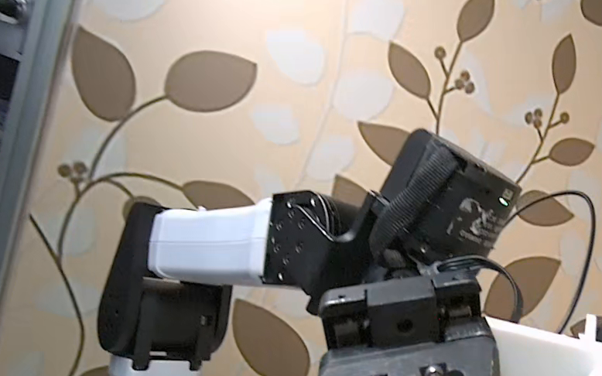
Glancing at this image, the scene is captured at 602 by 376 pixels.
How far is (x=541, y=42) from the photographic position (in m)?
0.810

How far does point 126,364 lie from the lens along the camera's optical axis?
19.86 inches

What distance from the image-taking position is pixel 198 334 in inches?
20.31

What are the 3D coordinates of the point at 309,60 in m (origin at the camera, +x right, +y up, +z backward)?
(0.024, 0.164, -0.808)

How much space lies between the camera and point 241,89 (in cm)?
81.1

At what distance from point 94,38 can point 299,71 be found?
24.8cm

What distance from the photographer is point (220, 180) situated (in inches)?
32.27

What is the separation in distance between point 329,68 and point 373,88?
6.7 centimetres

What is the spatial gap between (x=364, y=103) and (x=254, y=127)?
0.523ft

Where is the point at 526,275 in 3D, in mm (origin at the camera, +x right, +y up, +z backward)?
(387, -135, -833)

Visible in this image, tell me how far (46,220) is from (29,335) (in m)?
0.151

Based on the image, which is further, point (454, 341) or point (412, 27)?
point (412, 27)

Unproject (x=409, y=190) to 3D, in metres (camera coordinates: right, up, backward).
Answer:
(0.062, 0.000, -0.295)

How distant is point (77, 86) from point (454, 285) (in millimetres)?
697

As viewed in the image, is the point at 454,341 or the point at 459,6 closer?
the point at 454,341

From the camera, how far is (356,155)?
81.7 centimetres

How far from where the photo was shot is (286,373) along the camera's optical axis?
2.773ft

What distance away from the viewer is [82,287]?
0.829 m

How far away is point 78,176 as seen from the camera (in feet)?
2.685

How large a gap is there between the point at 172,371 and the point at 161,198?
34.6 centimetres
